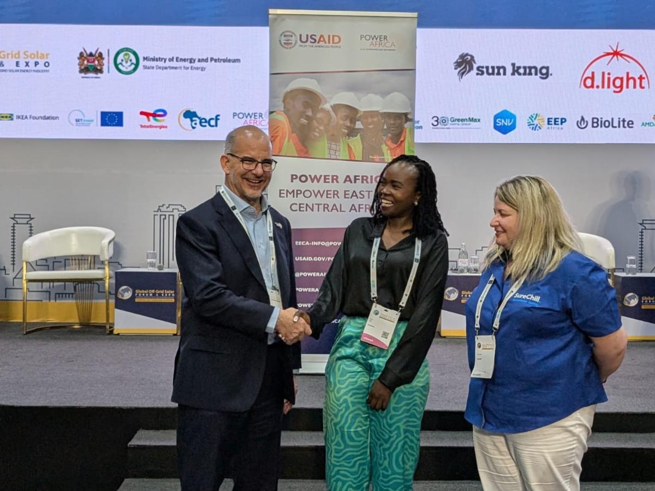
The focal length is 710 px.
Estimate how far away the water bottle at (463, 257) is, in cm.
662.9
